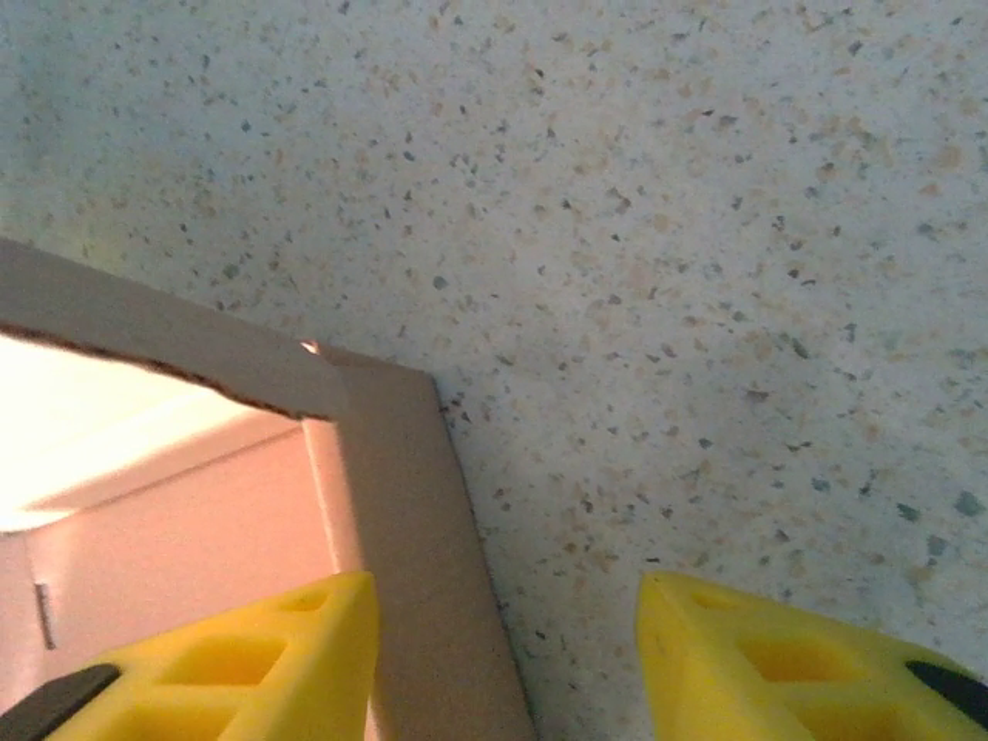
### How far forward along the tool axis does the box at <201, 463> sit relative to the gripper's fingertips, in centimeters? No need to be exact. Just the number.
6

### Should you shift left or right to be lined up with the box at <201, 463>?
left

